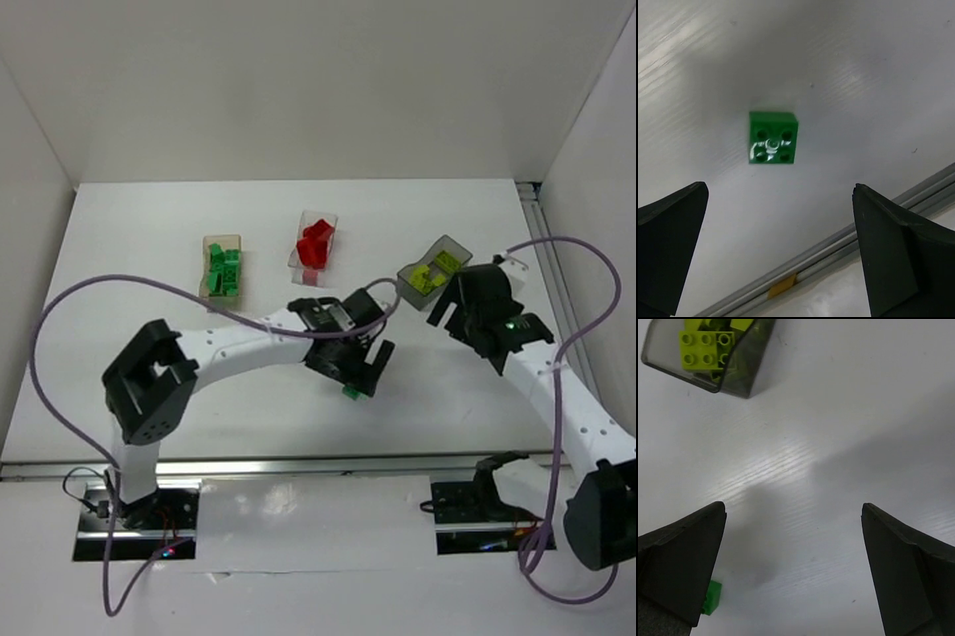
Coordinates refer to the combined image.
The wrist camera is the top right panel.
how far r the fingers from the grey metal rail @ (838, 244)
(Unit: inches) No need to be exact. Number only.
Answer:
6
